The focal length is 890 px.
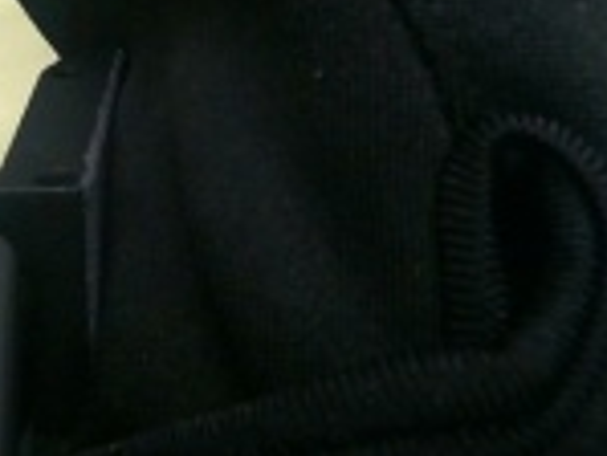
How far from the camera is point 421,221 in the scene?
0.070 metres

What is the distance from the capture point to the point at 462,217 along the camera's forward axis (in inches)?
2.72

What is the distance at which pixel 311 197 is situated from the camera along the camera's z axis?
0.074 metres

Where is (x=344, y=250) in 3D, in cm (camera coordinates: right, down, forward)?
(0.3, 0.2, 7.3)

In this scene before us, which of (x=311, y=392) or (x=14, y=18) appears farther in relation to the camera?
(x=14, y=18)

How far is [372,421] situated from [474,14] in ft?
0.104

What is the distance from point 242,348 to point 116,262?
0.017m

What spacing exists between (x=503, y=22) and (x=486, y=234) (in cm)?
1.6

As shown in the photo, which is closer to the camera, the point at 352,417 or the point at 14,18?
the point at 352,417

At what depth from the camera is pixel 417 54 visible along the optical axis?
0.070 metres

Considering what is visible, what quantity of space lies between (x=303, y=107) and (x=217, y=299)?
0.018m

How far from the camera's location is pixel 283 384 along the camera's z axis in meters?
0.072

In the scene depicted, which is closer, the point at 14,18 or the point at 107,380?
the point at 107,380

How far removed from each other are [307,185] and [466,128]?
1.4cm

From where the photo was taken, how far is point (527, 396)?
0.067 m

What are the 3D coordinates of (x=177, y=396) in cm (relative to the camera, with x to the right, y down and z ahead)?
(-1.1, 1.5, 7.8)

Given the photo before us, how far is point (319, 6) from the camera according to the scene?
72 mm

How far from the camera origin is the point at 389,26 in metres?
0.070

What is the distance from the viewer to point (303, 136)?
0.242 feet

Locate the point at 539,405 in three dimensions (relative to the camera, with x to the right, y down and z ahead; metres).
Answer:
(0.017, 0.013, 0.068)
